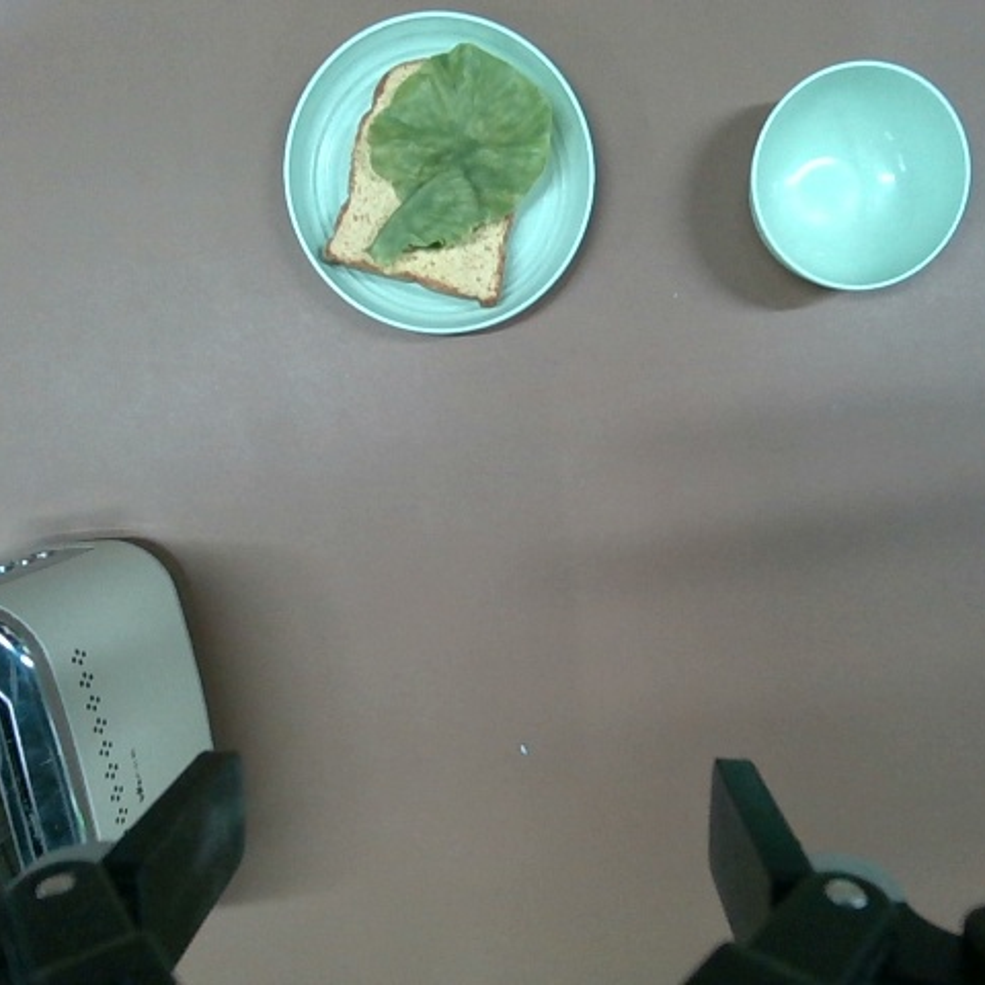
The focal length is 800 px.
Prompt: How much more must the gripper move forward for its fingers to be level with the blue plate @ (x=555, y=210)?
Response: 15.1 in.

Prompt: The gripper must shift which way to line up with the blue plate @ (x=555, y=210), left or right?
Response: Right.

Prompt: gripper cam: up or down to line up with the blue plate @ (x=555, y=210)?
Response: Up.

